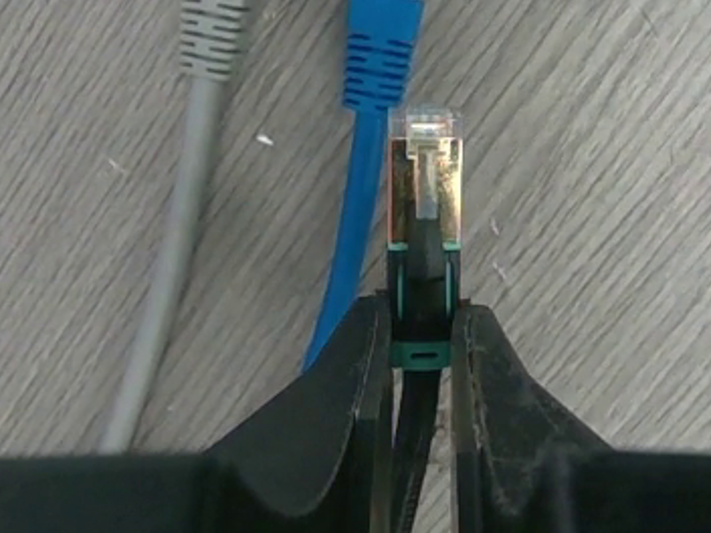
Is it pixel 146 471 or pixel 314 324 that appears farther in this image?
pixel 314 324

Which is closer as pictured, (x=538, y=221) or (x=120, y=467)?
(x=120, y=467)

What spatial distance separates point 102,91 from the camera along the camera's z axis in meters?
0.18

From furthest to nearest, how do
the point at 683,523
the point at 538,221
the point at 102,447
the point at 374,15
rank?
the point at 102,447, the point at 538,221, the point at 374,15, the point at 683,523

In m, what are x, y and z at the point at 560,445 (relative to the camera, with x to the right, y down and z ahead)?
(0.020, 0.017, 0.084)

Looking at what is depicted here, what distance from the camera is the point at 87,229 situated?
18.9 centimetres

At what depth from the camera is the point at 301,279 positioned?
185 mm

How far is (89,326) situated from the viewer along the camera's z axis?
19.5 cm

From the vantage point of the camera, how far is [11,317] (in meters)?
0.20

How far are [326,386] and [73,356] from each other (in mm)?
110

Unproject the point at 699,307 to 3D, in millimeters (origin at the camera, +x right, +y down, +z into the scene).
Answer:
(71, 9, 174)

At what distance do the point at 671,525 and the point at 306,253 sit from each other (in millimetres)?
153

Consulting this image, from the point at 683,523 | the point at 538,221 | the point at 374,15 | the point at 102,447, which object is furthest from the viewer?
the point at 102,447

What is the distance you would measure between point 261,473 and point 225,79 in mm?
101

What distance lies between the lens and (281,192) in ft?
0.59

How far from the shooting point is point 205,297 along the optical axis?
0.622 ft

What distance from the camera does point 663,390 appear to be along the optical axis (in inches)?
7.07

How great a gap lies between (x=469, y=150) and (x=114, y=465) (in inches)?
5.64

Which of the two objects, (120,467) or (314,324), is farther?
(314,324)

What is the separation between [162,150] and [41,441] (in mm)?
74

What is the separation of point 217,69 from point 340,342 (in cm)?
6.7

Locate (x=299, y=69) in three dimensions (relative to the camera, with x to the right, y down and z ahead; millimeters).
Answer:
(-11, -39, 173)

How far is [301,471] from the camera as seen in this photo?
7.9 centimetres
